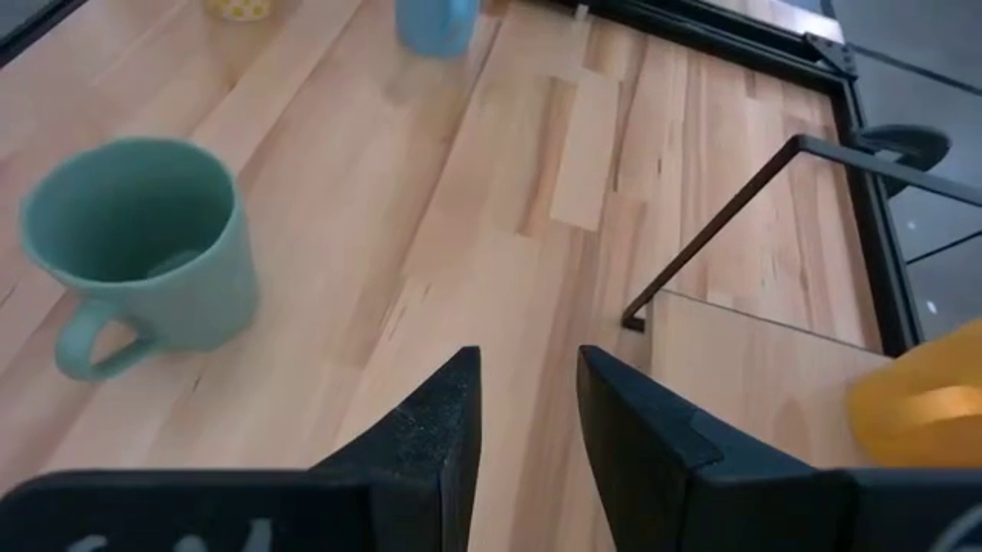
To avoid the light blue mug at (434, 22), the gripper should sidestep right.
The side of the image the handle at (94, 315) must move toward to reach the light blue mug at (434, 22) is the right.
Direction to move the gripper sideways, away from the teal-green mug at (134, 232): right.
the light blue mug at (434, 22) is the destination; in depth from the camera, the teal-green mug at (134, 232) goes farther
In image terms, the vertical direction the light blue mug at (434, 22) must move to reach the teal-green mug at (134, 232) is down.
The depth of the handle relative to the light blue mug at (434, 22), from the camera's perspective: closer.
